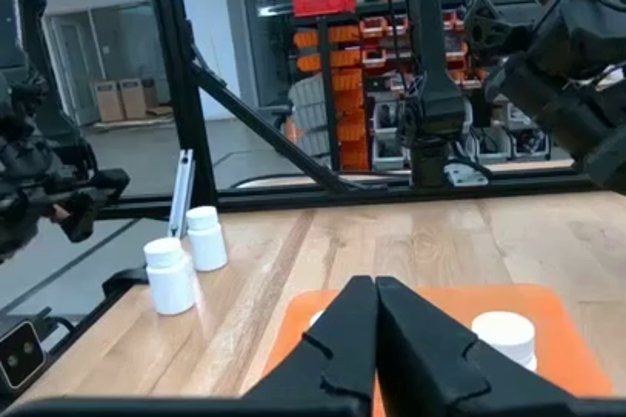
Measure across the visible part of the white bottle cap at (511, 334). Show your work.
True span ~ 3.7 cm
Opposite edges: (480, 314), (534, 348)
Span in the image = sqrt((534 - 480)**2 + (348 - 314)**2) = 64 px
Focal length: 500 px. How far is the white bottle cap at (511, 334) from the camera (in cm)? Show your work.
Distance = focal length * true span / span in the image = 500 * 3.7 / 64 = 28.9 cm
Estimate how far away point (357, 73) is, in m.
2.48
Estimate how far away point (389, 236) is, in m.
0.64
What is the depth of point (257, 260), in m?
0.61
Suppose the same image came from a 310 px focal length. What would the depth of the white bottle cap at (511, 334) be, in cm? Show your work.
Distance = focal length * true span / span in the image = 310 * 3.7 / 64 = 17.9 cm
